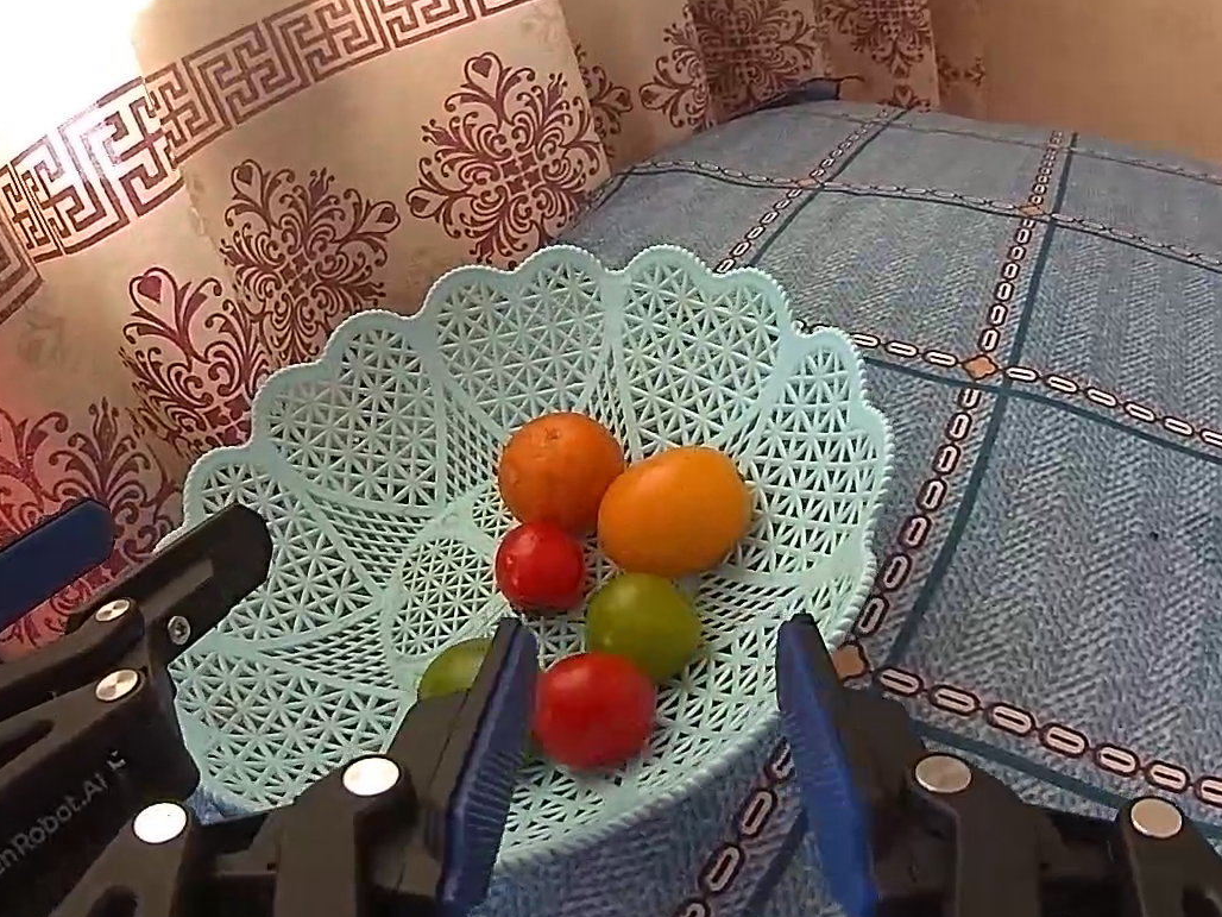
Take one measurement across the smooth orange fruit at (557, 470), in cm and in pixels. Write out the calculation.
Actual span ≈ 3.7 cm
Endpoints: (528, 523), (587, 416)
Span in pixels = sqrt((587 - 528)^2 + (523 - 416)^2) = 122 px
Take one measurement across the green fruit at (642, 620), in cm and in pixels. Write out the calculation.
Actual span ≈ 2.9 cm
Endpoints: (591, 597), (696, 646)
Span in pixels = sqrt((696 - 591)^2 + (646 - 597)^2) = 116 px
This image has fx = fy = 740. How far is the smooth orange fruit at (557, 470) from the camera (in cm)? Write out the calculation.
Distance = focal length * actual span / span in pixels = 740 * 3.7 / 122 = 22.4 cm
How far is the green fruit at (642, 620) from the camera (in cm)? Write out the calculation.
Distance = focal length * actual span / span in pixels = 740 * 2.9 / 116 = 18.5 cm
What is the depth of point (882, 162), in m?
0.388
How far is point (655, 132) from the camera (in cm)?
48.1
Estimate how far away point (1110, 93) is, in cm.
79.8
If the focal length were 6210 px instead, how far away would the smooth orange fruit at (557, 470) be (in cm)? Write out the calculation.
Distance = focal length * actual span / span in pixels = 6210 * 3.7 / 122 = 188.3 cm
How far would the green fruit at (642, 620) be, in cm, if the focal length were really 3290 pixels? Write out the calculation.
Distance = focal length * actual span / span in pixels = 3290 * 2.9 / 116 = 82.2 cm
